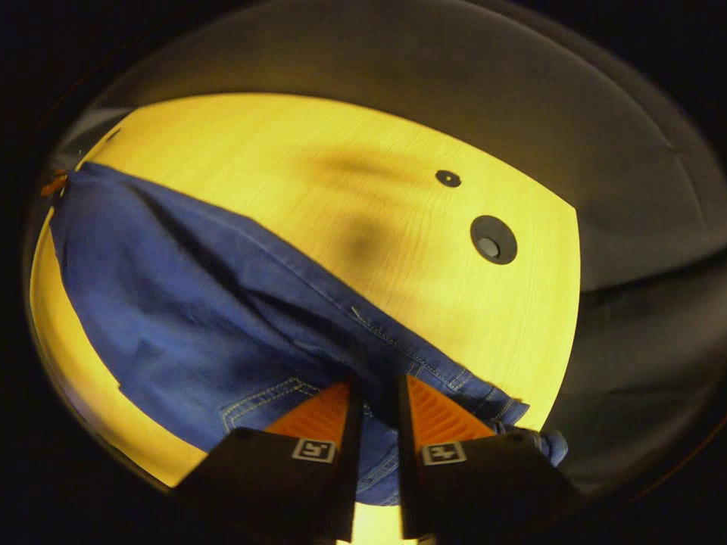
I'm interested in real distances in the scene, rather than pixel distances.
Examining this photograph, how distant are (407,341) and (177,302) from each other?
17.3cm

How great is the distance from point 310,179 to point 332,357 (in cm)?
16.3

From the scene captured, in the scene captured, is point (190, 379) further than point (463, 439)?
Yes

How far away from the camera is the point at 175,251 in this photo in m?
0.150

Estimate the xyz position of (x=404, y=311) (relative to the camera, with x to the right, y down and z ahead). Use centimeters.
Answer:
(2.9, 3.1, 16.8)

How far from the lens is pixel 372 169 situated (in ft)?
0.676

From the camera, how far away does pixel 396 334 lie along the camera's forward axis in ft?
0.508

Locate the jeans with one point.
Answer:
(184, 303)

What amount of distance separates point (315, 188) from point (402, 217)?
79 mm

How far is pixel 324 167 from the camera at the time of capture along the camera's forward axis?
0.200 meters

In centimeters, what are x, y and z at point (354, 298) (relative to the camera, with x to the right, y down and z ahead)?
(-0.6, 2.0, 15.9)

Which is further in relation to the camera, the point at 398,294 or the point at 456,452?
the point at 398,294

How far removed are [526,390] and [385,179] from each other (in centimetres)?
25.4

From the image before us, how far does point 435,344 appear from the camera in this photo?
16.1 centimetres

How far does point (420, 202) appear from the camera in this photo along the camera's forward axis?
19.9 centimetres

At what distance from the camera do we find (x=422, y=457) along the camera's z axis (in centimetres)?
6.0

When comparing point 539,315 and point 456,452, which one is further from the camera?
point 539,315

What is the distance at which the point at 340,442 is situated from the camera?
0.076 metres
